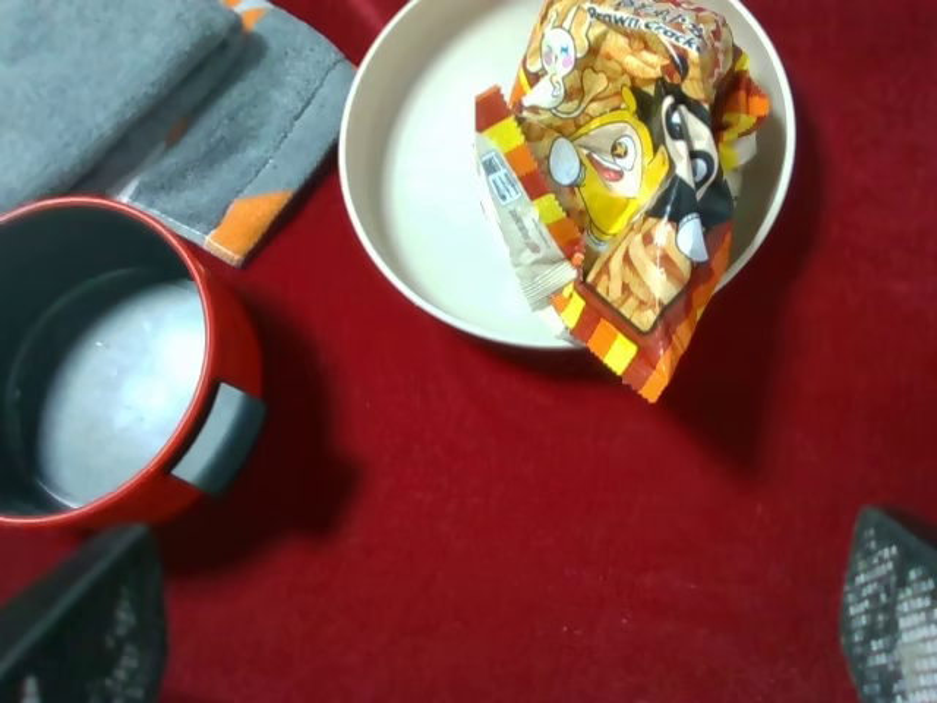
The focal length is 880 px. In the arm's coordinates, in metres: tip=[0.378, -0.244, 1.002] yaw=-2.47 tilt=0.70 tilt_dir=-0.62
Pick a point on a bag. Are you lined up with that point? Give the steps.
Bag: pixel (630, 163)
Going straight down, the gripper lands at: (626, 600)
Offset right in the image ≈ 0.015 m
Offset up in the image ≈ 0.187 m
Image right, in the arm's axes = (cos(yaw), sin(yaw)) = (cos(-2.47), sin(-2.47)) = (-0.783, -0.622)
Image up, in the arm's axes = (-sin(yaw), cos(yaw)) = (0.622, -0.783)
Move = offset right · image right + offset up · image up = 0.015 · (-0.783, -0.622) + 0.187 · (0.622, -0.783) = (0.105, -0.156) m
Goal = tip + move = (0.378, -0.244) + (0.105, -0.156) = (0.483, -0.400) m
Length of the move = √(0.105² + (-0.156)²) = 0.188 m
Lined up (within 0.02 m)? 0.188 ≥ 0.02, so no
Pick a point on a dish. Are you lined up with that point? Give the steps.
Dish: pixel (412, 163)
Going straight down, the gripper lands at: (626, 600)
Offset right in the image ≈ -0.094 m
Offset up in the image ≈ 0.216 m
Image right, in the arm's axes = (cos(yaw), sin(yaw)) = (cos(-2.47), sin(-2.47)) = (-0.783, -0.622)
Image up, in the arm's axes = (-sin(yaw), cos(yaw)) = (0.622, -0.783)
Move = offset right · image right + offset up · image up = -0.094 · (-0.783, -0.622) + 0.216 · (0.622, -0.783) = (0.208, -0.111) m
Goal = tip + move = (0.378, -0.244) + (0.208, -0.111) = (0.586, -0.355) m
Length of the move = √(0.208² + (-0.111)²) = 0.236 m
Lined up (within 0.02 m)? 0.236 ≥ 0.02, so no
